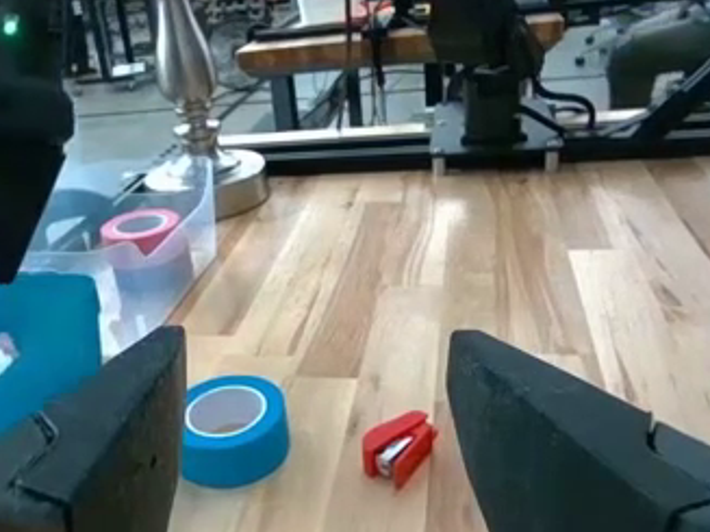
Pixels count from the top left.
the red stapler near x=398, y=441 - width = 0.027 m
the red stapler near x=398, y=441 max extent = 0.042 m
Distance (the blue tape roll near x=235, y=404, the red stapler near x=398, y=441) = 0.088 m
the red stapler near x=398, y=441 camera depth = 0.350 m
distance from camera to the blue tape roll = 0.380 m
